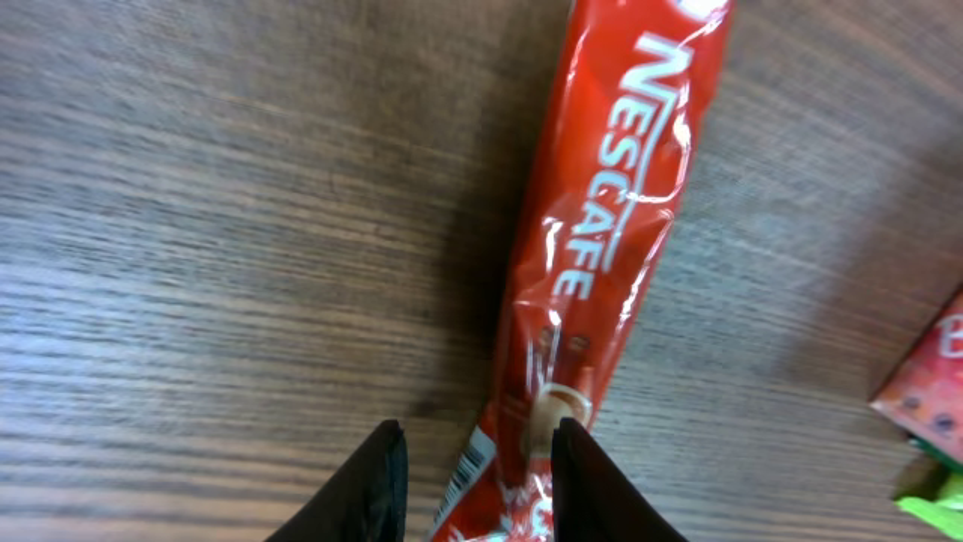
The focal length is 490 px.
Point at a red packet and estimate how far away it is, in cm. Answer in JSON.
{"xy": [637, 76], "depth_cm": 7.9}
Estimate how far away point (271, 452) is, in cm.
10.4
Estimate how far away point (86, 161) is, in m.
0.08
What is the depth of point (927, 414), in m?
0.14
